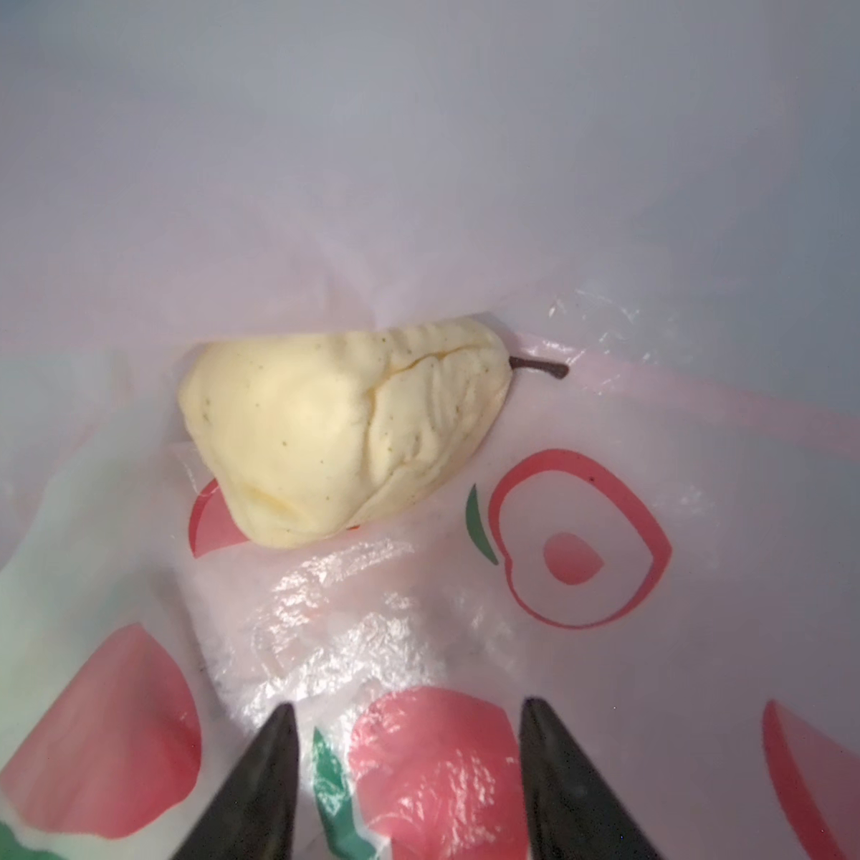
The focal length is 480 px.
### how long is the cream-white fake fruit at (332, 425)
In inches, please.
Looks like 3.4 inches.

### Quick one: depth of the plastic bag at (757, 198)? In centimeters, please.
15.9 centimeters from the camera.

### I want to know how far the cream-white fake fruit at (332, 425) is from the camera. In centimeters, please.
I'd estimate 11.9 centimeters.

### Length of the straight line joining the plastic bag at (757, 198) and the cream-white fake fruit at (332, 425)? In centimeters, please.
Estimated: 15.7 centimeters.

